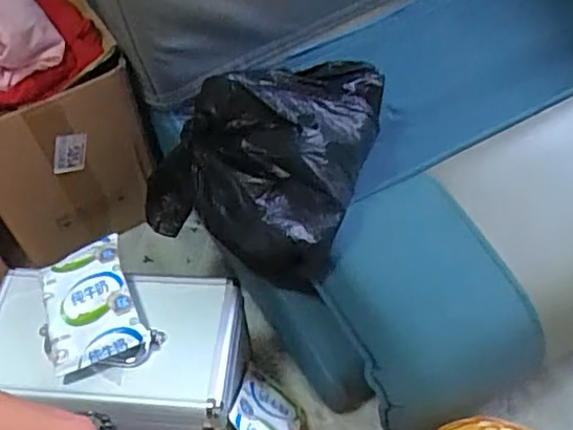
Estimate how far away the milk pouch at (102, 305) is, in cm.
69.7
